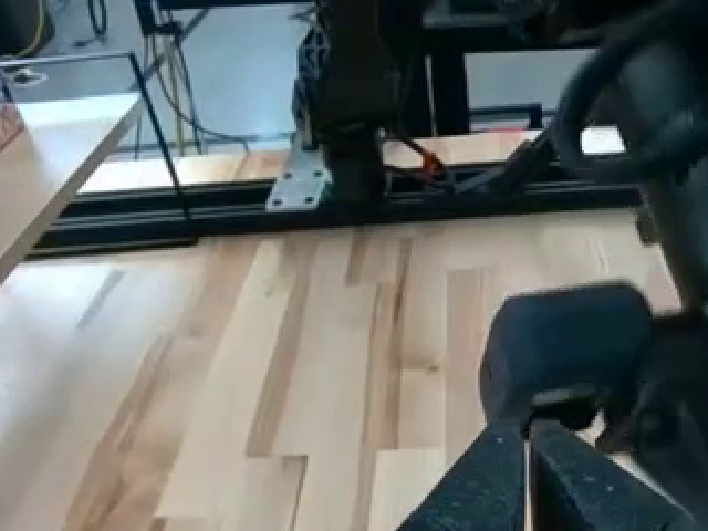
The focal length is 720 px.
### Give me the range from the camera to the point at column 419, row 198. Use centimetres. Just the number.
67.3

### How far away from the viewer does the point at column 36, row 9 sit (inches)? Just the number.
164.5

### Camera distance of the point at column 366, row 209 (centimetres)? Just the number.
68.1

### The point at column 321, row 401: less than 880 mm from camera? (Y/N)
Y

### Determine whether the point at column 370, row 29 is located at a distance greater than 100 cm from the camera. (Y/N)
N

